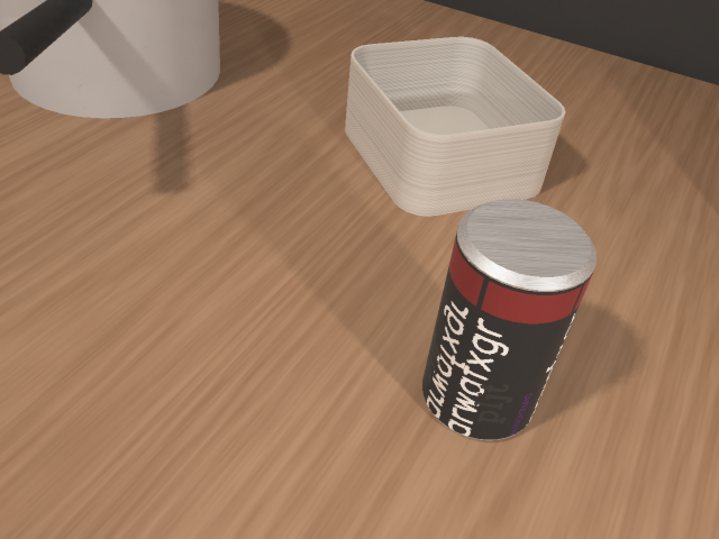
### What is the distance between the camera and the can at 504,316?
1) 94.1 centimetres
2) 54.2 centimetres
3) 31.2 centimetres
3)

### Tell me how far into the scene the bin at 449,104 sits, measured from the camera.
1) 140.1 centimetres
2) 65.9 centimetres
2)

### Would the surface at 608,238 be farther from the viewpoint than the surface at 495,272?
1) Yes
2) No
1)

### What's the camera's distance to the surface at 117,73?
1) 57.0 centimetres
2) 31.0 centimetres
1)

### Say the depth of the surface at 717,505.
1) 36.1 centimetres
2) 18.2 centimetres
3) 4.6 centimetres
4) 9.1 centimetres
1)

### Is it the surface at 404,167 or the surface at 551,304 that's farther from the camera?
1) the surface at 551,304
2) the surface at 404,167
2)

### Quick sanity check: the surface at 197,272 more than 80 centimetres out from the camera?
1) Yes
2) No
2)

